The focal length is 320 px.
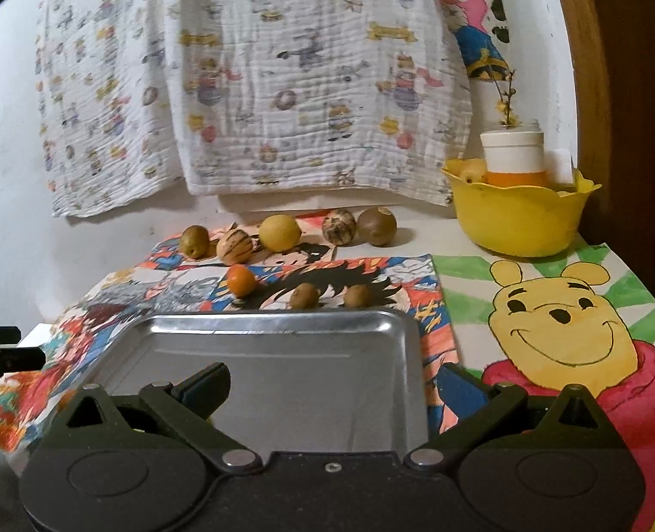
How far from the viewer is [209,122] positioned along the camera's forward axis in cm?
45.0

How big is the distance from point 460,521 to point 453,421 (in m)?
0.137

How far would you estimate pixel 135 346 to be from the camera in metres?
0.293

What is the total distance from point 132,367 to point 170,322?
6.8cm

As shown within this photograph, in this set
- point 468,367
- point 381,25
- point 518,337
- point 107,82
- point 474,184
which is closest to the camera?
point 468,367

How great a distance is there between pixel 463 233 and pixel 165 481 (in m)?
0.468

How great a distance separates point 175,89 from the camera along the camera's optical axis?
42.1 cm

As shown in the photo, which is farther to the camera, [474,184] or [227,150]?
[227,150]

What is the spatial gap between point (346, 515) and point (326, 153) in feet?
1.586

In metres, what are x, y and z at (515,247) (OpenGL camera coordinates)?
(0.219, 0.025, -0.328)

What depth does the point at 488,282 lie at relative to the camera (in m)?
0.312

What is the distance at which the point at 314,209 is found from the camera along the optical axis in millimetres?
528

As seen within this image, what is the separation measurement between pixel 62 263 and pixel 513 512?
1.107m

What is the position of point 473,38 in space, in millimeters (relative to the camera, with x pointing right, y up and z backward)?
(218, 352, -361)

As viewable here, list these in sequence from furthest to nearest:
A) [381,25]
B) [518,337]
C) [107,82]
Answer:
[107,82]
[381,25]
[518,337]

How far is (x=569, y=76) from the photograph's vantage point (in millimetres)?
314

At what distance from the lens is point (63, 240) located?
698 mm

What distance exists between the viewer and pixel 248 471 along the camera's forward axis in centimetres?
4.9

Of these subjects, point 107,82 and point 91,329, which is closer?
point 91,329

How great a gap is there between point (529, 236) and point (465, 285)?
0.100 m

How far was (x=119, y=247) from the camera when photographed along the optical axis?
66.2cm

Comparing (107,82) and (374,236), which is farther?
(107,82)

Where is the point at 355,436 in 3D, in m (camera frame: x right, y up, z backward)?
(0.017, -0.102, -0.174)
